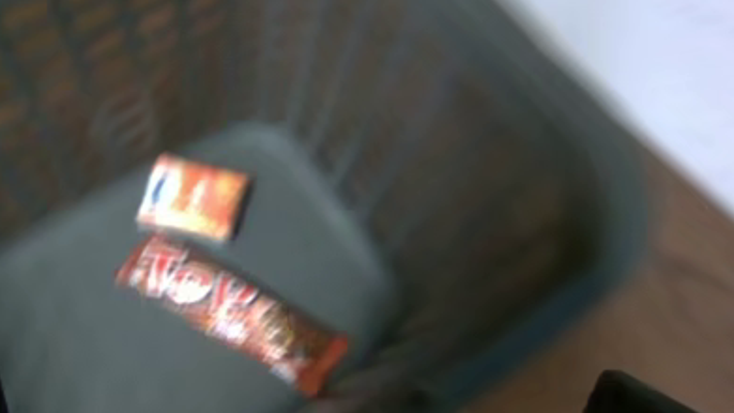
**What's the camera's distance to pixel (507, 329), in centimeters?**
approx. 24.6 cm

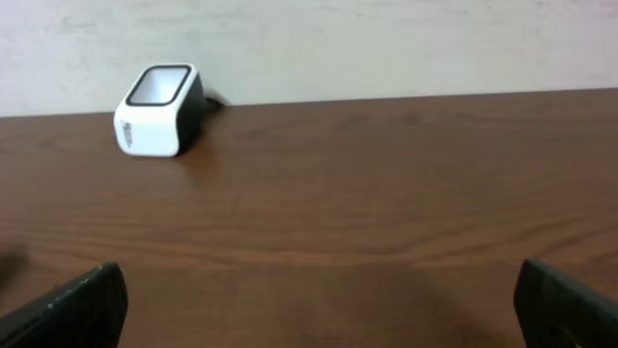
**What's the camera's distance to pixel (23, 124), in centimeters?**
approx. 62.6 cm

